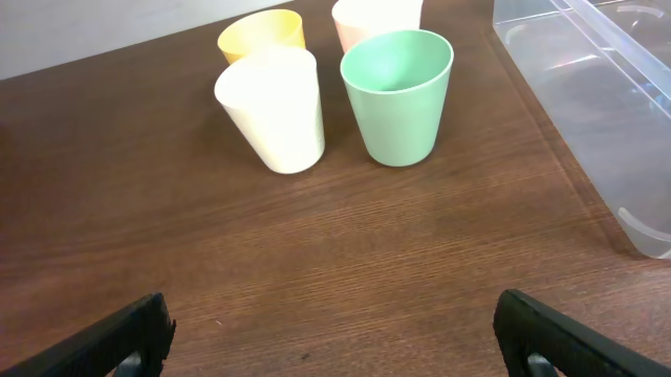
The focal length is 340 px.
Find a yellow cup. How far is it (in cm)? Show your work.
Location: (268, 27)
Opposite edges: (218, 43), (300, 25)
Size in pixels = √((300 - 218)² + (43 - 25)²) = 84 px
True size ≈ 7.7 cm
Depth = focal length · true size / size in pixels = 340 · 7.7 / 84 = 31.2 cm
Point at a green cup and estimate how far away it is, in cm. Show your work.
Location: (394, 67)
Opposite edges: (387, 33), (427, 154)
Size in pixels = √((427 - 387)² + (154 - 33)²) = 127 px
True size ≈ 9.7 cm
Depth = focal length · true size / size in pixels = 340 · 9.7 / 127 = 26.0 cm
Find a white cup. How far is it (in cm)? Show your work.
Location: (266, 88)
Opposite edges: (262, 52), (275, 170)
Size in pixels = √((275 - 262)² + (170 - 52)²) = 119 px
True size ≈ 9.6 cm
Depth = focal length · true size / size in pixels = 340 · 9.6 / 119 = 27.4 cm
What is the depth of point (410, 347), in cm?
19.7
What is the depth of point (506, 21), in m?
0.334
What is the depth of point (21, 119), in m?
0.467
